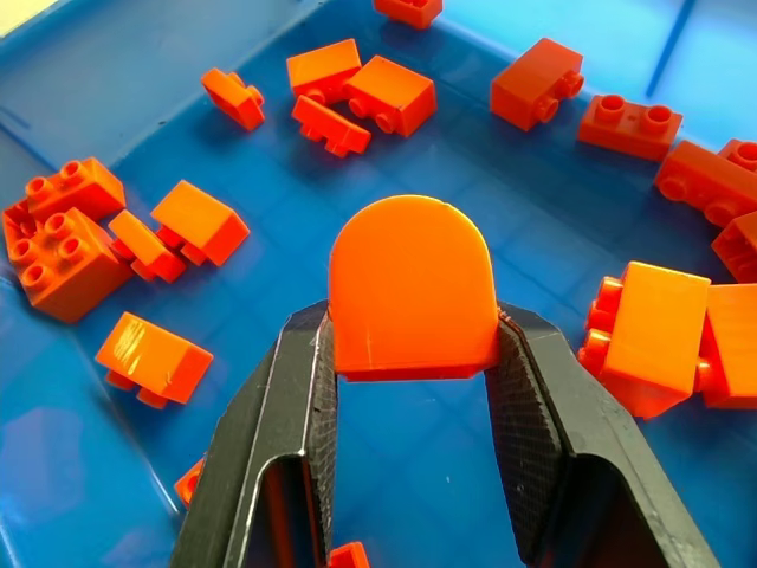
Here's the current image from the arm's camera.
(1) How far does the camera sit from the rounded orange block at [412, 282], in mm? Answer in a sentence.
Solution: From the lens, the rounded orange block at [412, 282] is about 89 millimetres away.
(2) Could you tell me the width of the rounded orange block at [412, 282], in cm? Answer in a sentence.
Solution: Edge to edge, the rounded orange block at [412, 282] spans 3.2 centimetres.
